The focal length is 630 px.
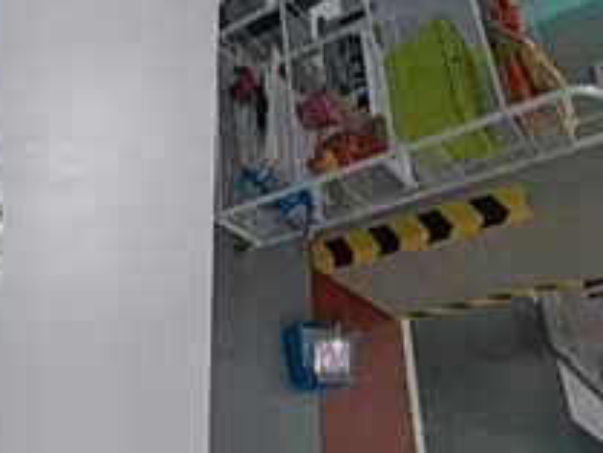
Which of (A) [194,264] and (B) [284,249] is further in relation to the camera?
(B) [284,249]

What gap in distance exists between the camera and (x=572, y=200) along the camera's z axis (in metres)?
2.152

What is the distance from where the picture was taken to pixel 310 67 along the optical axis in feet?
8.663

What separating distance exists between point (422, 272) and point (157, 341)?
2.220 m

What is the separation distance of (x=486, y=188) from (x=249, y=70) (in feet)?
2.896

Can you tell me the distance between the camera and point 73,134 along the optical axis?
0.450 metres

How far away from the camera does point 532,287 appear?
108.29 inches

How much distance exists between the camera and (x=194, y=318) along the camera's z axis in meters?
0.506

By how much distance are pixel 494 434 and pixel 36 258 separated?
402.6 cm

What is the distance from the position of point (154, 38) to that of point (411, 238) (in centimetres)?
186.5

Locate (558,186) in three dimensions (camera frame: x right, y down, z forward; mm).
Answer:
(799, -131, 2115)

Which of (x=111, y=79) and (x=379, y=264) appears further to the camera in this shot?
(x=379, y=264)

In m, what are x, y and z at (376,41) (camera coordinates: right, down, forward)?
(0.261, -0.667, 2.295)

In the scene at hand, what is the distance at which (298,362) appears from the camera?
2.125 meters

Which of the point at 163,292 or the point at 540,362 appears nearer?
the point at 163,292

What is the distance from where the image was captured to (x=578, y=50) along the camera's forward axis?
226.5cm

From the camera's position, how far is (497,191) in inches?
85.48

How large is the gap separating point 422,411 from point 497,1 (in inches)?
81.05

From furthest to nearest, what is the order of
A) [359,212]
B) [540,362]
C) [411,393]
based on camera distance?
1. [540,362]
2. [411,393]
3. [359,212]

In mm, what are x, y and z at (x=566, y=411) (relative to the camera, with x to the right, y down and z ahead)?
(2317, 1636, 6019)

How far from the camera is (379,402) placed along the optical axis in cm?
272.4

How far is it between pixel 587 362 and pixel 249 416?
6.340m

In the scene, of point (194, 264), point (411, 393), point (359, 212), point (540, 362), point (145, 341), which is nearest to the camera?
point (145, 341)
